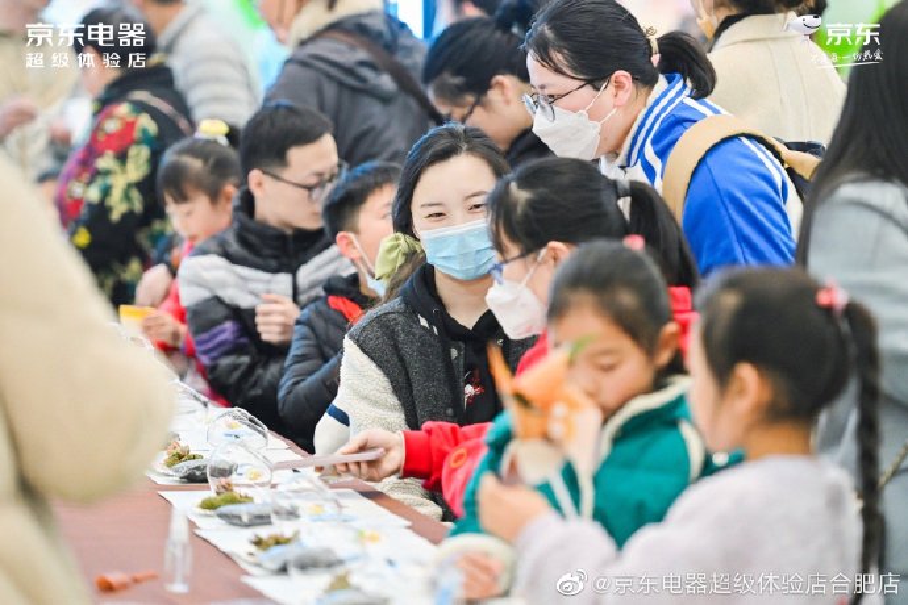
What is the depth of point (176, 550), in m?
3.566
